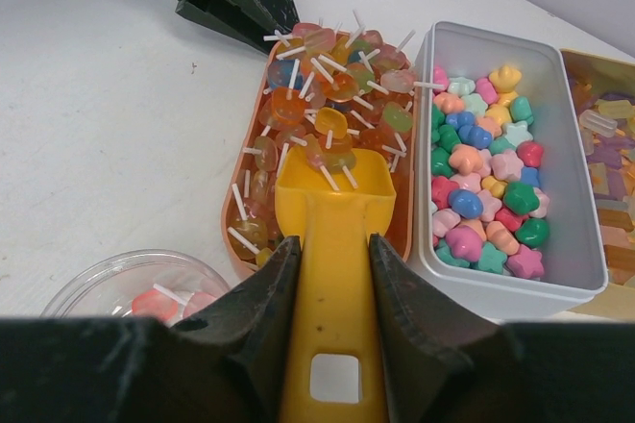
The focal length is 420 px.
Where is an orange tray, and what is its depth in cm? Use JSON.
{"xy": [400, 231], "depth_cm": 23.7}
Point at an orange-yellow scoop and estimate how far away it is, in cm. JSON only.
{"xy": [334, 218], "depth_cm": 14.2}
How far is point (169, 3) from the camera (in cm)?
34.5
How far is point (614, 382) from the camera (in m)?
0.031
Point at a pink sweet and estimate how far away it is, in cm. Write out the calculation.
Location: (465, 242)
Endpoints: (445, 236), (481, 248)
Span in pixels = √((481 - 445)² + (248 - 236)²) = 38 px
Physical span ≈ 2.3 cm
Distance = focal length × physical span / span in pixels = 420 × 2.3 / 38 = 25.4 cm
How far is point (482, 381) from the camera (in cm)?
3.9
